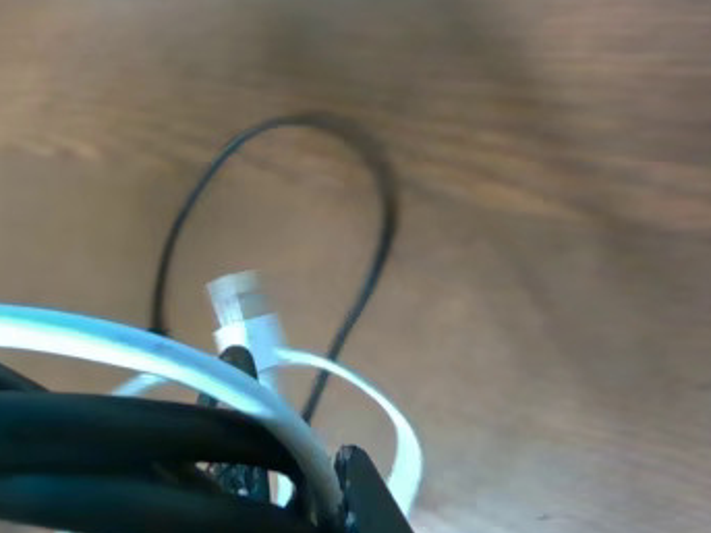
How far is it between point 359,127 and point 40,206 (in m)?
0.28

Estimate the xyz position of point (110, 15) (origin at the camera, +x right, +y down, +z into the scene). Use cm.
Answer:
(-20.7, -21.3, 54.6)

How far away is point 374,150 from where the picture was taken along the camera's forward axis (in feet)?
1.30

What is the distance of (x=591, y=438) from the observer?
0.31m

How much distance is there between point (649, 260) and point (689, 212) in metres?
0.03

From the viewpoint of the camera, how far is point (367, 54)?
1.374 feet

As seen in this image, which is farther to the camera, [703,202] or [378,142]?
[378,142]

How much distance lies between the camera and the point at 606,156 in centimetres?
34.0

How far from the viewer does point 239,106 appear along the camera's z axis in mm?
453

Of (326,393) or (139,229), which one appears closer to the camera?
(326,393)

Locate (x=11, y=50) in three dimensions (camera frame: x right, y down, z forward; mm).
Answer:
(-326, -205, 599)

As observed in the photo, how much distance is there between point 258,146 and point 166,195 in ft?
0.25

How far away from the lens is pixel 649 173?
0.33m

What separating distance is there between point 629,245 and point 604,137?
0.06 meters

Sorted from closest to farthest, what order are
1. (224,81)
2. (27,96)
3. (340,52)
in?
(340,52) → (224,81) → (27,96)

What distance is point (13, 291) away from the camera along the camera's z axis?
1.631ft

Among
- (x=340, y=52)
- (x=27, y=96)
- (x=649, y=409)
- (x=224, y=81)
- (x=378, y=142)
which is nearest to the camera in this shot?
(x=649, y=409)

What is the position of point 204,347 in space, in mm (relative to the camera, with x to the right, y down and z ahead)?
(-94, 50, 405)

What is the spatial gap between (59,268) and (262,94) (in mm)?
201

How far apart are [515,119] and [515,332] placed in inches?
4.50

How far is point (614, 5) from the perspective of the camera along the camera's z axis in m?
0.36

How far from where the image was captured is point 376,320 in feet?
1.19

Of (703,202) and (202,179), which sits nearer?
(703,202)
